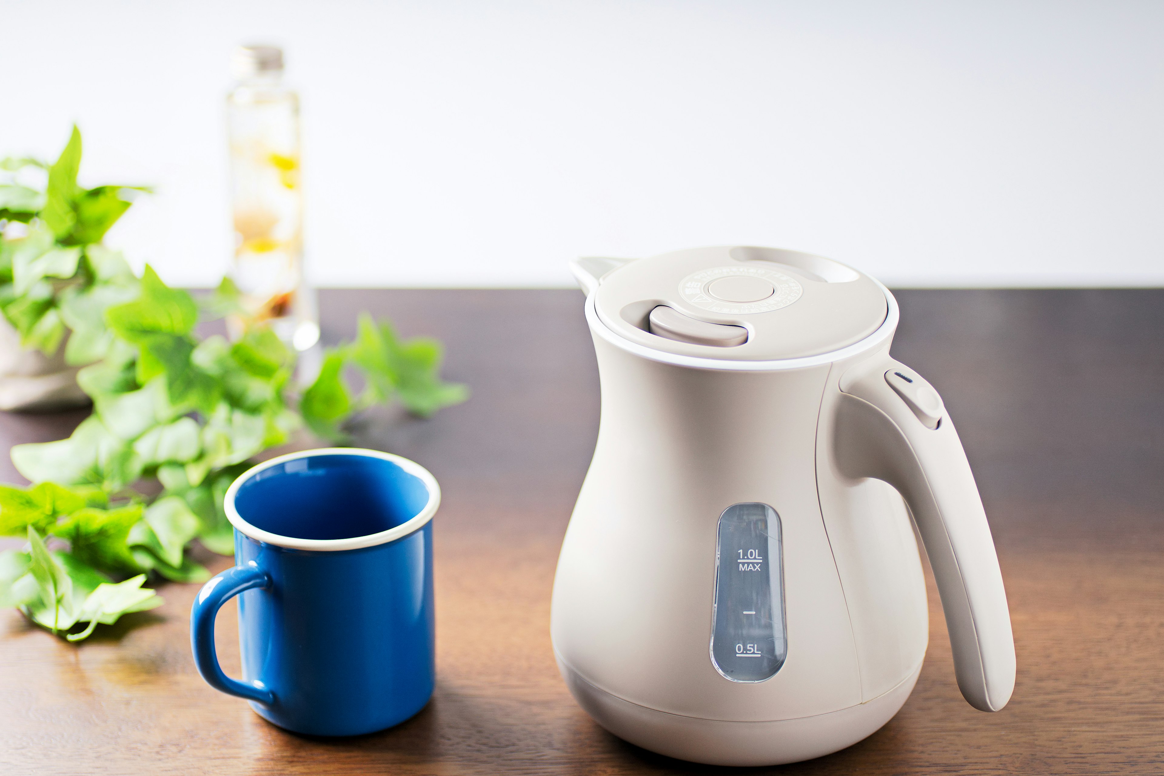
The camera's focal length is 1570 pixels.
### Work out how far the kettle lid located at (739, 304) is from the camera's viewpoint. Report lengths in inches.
Close to 25.3in.

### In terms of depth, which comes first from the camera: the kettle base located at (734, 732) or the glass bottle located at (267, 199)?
The kettle base is closer to the camera.

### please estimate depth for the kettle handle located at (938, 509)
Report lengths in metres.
It's roughly 0.612m from the lens.

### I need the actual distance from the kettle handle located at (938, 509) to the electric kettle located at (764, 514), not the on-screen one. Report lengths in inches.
They're about 2.8in apart.

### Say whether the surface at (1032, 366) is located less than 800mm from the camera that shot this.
No.

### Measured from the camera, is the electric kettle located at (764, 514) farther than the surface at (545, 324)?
No.

